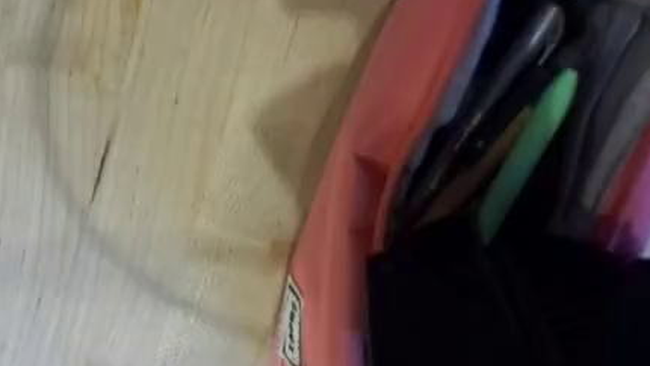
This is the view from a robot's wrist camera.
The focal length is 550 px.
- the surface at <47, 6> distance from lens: 23.2 cm.
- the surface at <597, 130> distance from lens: 19.2 cm.
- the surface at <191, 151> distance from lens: 24.4 cm.
